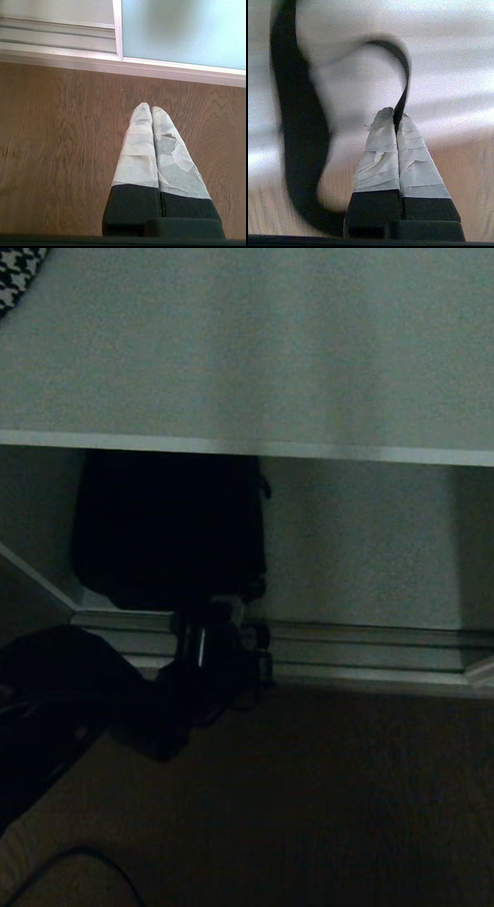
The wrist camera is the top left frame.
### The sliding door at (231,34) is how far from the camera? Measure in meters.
about 0.43 m

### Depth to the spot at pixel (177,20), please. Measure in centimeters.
about 41 cm

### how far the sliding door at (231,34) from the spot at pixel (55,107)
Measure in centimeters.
about 49 cm

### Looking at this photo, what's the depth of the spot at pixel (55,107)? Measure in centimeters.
about 66 cm

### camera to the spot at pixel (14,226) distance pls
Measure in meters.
about 0.60 m

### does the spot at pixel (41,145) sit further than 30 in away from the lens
no

